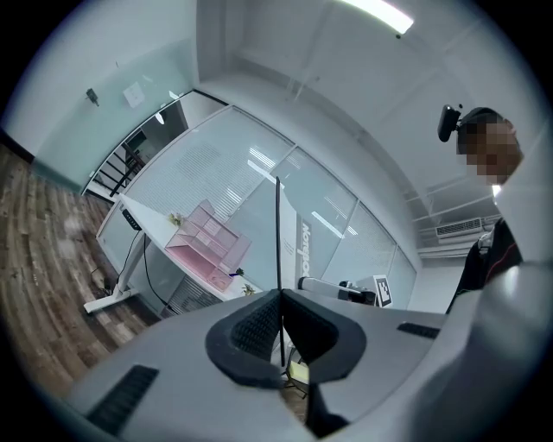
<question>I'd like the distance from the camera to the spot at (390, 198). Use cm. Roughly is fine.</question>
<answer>181 centimetres</answer>
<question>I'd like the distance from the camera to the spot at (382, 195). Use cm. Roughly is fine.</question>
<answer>175 centimetres</answer>
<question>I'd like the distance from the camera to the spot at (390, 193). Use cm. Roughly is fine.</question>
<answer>183 centimetres</answer>
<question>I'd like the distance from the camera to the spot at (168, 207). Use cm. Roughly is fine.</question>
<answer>97 centimetres</answer>
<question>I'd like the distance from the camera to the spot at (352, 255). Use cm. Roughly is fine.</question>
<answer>137 centimetres</answer>
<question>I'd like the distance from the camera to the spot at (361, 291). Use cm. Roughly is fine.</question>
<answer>20 centimetres</answer>
